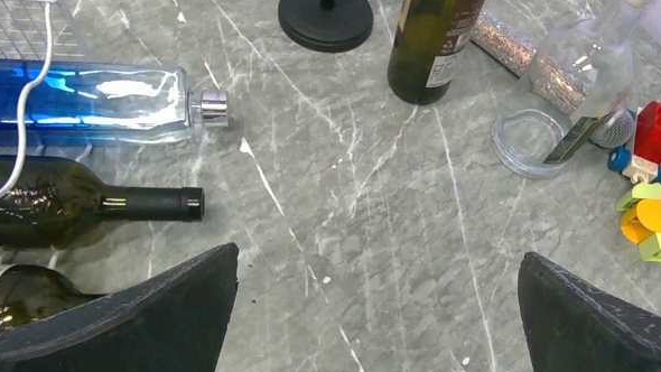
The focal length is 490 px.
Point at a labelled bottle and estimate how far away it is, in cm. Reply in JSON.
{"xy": [574, 85], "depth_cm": 43.5}
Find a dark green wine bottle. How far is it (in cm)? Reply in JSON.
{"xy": [29, 293], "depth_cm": 32.5}
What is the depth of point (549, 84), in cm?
45.3
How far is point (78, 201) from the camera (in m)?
0.369
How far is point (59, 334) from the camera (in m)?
0.075
